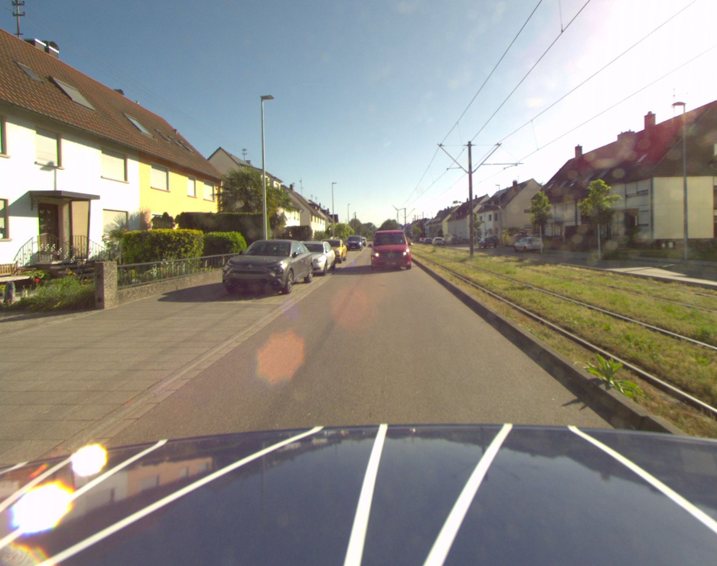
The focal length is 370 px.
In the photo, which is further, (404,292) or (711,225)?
(711,225)

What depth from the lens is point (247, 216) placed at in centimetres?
1872

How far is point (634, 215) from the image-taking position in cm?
3124

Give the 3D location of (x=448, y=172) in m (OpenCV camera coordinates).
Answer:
(5.42, -6.61, 20.95)

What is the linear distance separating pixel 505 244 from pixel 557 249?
46.6 ft

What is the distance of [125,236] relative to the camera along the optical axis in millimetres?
14686

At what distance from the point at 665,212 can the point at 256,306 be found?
34509mm

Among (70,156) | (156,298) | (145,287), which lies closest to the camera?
(156,298)

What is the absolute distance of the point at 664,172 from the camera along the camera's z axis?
2795 cm

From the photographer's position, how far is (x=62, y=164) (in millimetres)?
14332

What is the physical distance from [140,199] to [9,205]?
6.46 metres

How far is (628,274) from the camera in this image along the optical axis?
14302mm

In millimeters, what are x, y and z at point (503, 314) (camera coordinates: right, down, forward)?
(3046, 629, 7603)

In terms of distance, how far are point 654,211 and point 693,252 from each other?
8.45m

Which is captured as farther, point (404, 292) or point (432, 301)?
point (404, 292)

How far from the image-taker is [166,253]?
13935mm

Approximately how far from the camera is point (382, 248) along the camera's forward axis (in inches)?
686

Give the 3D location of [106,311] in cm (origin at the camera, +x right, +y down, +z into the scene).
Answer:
(-551, 56, 866)

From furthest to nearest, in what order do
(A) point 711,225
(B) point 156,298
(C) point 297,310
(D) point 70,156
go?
(A) point 711,225, (D) point 70,156, (B) point 156,298, (C) point 297,310

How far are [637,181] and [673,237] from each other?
568cm

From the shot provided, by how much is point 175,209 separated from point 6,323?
14.9m

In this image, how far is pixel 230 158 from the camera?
37898 mm

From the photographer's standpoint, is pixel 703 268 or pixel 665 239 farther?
pixel 665 239
